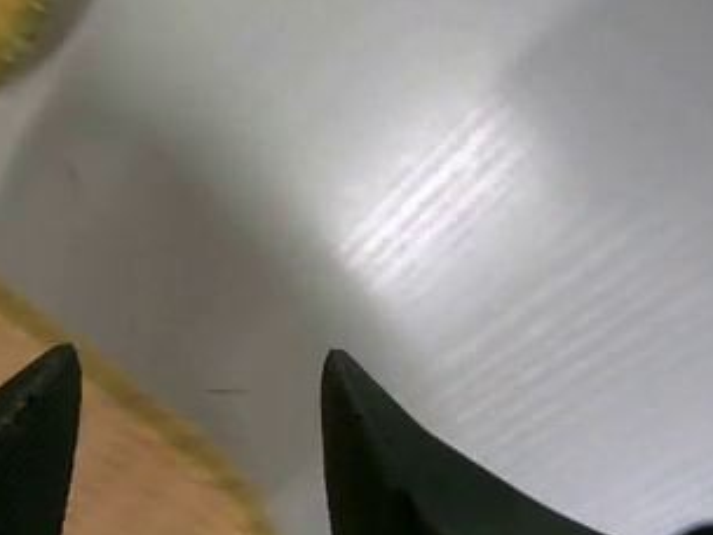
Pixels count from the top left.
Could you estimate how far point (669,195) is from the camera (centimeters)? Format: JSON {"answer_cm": 25.6}
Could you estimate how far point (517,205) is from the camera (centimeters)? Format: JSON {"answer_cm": 27.2}
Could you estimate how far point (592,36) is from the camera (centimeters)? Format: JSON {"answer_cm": 25.1}
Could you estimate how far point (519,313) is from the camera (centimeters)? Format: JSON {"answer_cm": 28.1}
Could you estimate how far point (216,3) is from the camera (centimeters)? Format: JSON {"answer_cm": 28.6}
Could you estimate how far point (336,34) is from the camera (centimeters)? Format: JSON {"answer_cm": 27.5}
